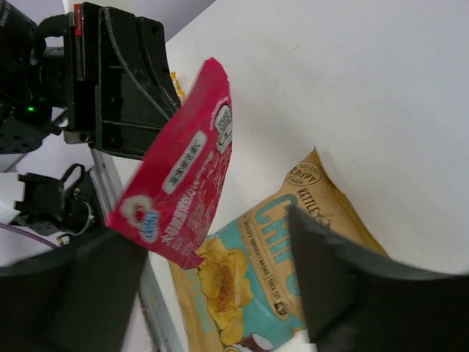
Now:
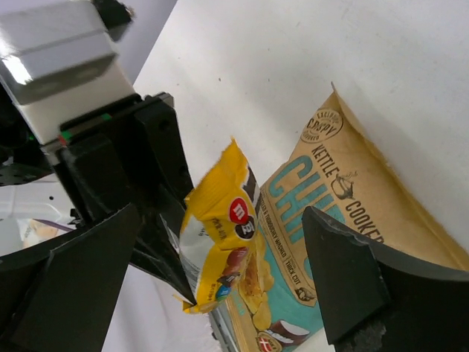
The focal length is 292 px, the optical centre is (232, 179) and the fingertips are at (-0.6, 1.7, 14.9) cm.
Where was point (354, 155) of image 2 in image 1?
[330, 201]
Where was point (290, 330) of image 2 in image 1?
[260, 343]
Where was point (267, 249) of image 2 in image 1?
[249, 268]
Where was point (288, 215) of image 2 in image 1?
[274, 240]
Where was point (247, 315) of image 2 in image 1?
[213, 331]
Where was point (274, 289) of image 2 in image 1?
[252, 304]
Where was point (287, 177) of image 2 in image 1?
[274, 209]
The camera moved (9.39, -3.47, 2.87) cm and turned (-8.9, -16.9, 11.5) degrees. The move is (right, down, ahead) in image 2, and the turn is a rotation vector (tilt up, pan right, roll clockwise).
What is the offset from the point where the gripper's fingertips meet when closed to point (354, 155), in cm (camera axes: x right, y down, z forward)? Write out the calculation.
Match in image 1: (330, 201)
Lens distortion: small
Without the rotation = (330, 201) rotated by (8.9, 16.9, -11.5) degrees = (439, 122)
Shift in x = 439 − 354 = 85 px
Pixels from centre = 439 − 232 = 207 px
Depth = (focal length × move right − pixels from centre × move ahead) / shift = (292 × 9.39 − 207 × 2.87) / 85 = (2741.88 − 594.09) / 85 = 2147.79 / 85 = 25.3 cm
Right of the camera = (x − centre x) × depth / focal length = (354 − 232) × 25.3 / 292 = 10.6 cm
Down from the camera = (y − centre y) × depth / focal length = (155 − 179) × 25.3 / 292 = -2.1 cm
From the fingertips = (right, down, depth) − fingertips = (10.6, -2.1, 25.3) − (-0.6, 1.7, 14.9) = (11.2, -3.8, 10.4) cm
Between the fingers? no
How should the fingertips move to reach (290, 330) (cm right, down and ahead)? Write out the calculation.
Match in image 1: (260, 343)
Lens distortion: small
Without the rotation = (260, 343) rotated by (8.9, 16.9, -11.5) degrees = (376, 282)
Shift in x = 376 − 290 = 86 px
Pixels from centre = 376 − 232 = 144 px
Depth = (focal length × move right − pixels from centre × move ahead) / shift = (292 × 9.39 − 144 × 2.87) / 86 = (2741.88 − 413.28) / 86 = 2328.6 / 86 = 27.1 cm
Right of the camera = (x − centre x) × depth / focal length = (290 − 232) × 27.1 / 292 = 5.4 cm
Down from the camera = (y − centre y) × depth / focal length = (330 − 179) × 27.1 / 292 = 14.0 cm
From the fingertips = (right, down, depth) − fingertips = (5.4, 14.0, 27.1) − (-0.6, 1.7, 14.9) = (6.0, 12.3, 12.2) cm
Between the fingers? no
